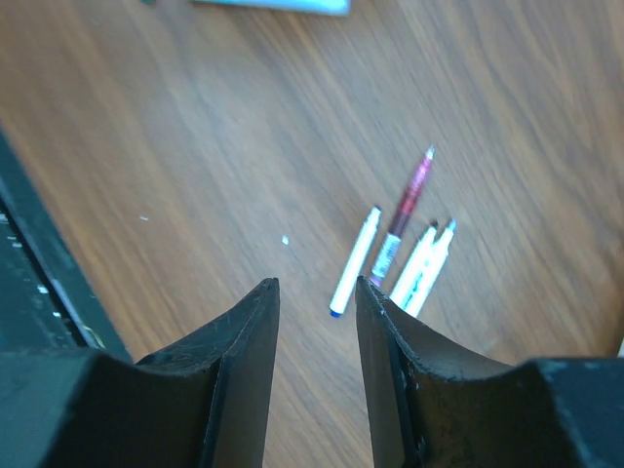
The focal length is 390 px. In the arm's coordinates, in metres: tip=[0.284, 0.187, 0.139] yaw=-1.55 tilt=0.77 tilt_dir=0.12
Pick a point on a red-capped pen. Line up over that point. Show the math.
Red-capped pen: pixel (412, 192)
Where the gripper would land: (336, 244)
Offset right in the image ≈ 0.052 m
Offset up in the image ≈ 0.037 m
Image right, in the arm's axes = (cos(yaw), sin(yaw)) = (cos(-1.55), sin(-1.55)) = (0.021, -1.000)
Image up, in the arm's axes = (-sin(yaw), cos(yaw)) = (1.000, 0.021)
Move = offset right * image right + offset up * image up = 0.052 * (0.021, -1.000) + 0.037 * (1.000, 0.021) = (0.038, -0.051) m
Goal = tip + move = (0.284, 0.187) + (0.038, -0.051) = (0.322, 0.136) m
Length of the move = sqrt(0.038^2 + (-0.051)^2) = 0.064 m
Lined up already (within 0.02 m)? 0.064 >= 0.02, so no
